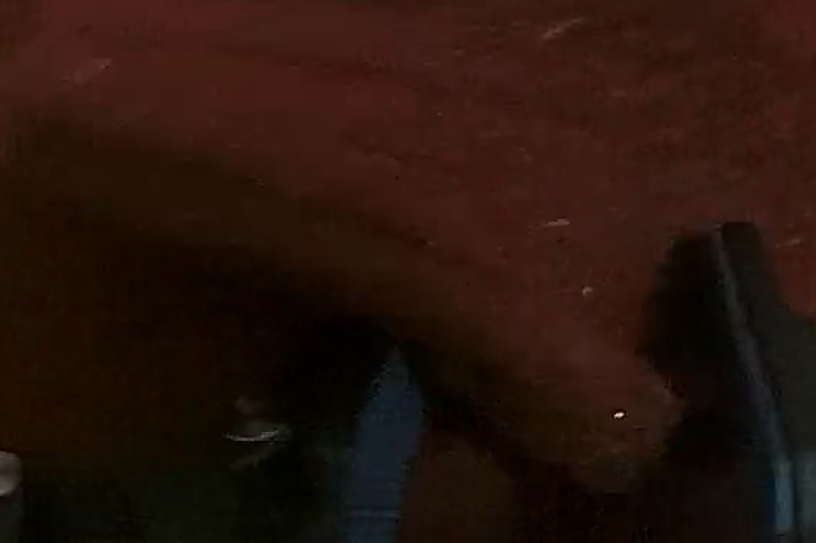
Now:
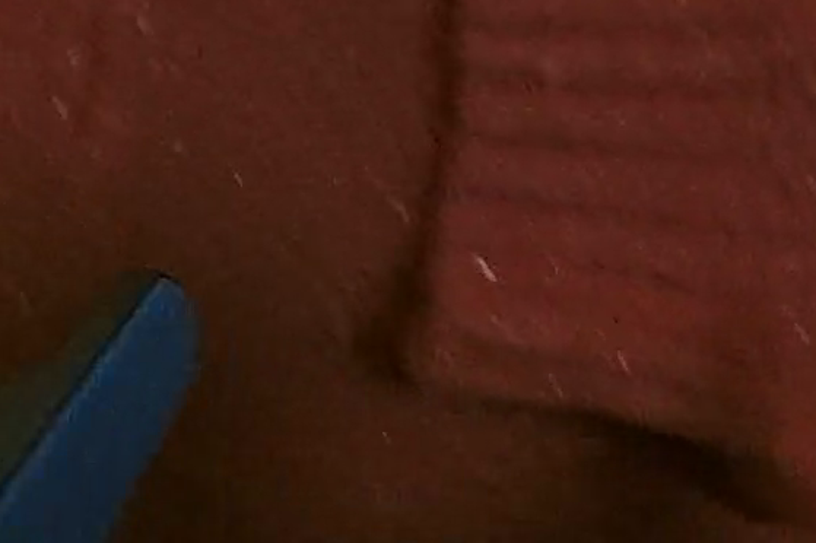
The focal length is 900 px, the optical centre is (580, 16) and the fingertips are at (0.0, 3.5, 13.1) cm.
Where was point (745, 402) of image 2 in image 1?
[470, 303]
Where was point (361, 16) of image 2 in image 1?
out of view
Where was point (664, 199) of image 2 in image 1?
[334, 47]
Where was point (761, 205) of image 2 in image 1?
[472, 56]
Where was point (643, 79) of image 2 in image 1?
out of view
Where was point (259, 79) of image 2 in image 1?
out of view
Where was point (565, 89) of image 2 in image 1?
out of view
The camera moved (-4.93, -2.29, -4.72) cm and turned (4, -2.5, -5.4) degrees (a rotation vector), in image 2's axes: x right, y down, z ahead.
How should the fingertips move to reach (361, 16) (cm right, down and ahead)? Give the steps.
In image 1: out of view, so can't triangulate
Estimated depth ~ 17.9 cm
Right of the camera = (x - centre x) * depth / focal length = (361 - 580) * 17.9 / 900 = -4.4 cm
Down from the camera = (y - centre y) * depth / focal length = (16 - 16) * 17.9 / 900 = 0.0 cm
From the fingertips = (right, down, depth) - fingertips = (-4.4, 0.0, 17.9) - (0.0, 3.5, 13.1) = (-4.4, -3.5, 4.8) cm
If I closed now, would that point be between the fingertips? no
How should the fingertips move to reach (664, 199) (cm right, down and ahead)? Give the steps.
In image 1: (334, 47)
Lens distortion: small
With the camera's turn undone = (334, 47) rotated by (-4, 2.5, 5.4) degrees = (370, 88)
Disparity in x = 370 - 664 = -294 px
Pixels from centre = 370 - 580 = -210 px
Depth = (focal length * move right - pixels from centre * move ahead) / disparity = (900 * (-4.93) - (-210) * (-4.72)) / (-294) = (-4437 - 991.2) / (-294) = -5428.2 / (-294) = 18.5 cm
Right of the camera = (x - centre x) * depth / focal length = (664 - 580) * 18.5 / 900 = 1.7 cm
Down from the camera = (y - centre y) * depth / focal length = (199 - 16) * 18.5 / 900 = 3.8 cm
From the fingertips = (right, down, depth) - fingertips = (1.7, 3.8, 18.5) - (0.0, 3.5, 13.1) = (1.7, 0.3, 5.4) cm
If I closed now, would that point be between the fingertips? no
